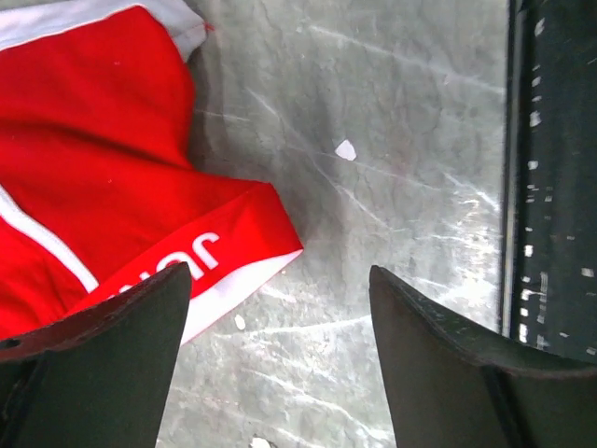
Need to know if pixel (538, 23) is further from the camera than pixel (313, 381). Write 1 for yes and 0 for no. 0
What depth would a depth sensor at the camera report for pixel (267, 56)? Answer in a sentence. Pixel (267, 56) sits about 18.9 cm away.
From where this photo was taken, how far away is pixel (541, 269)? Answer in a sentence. That's 19.5 cm.
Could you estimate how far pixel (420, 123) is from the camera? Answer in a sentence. It's about 18.8 cm away.
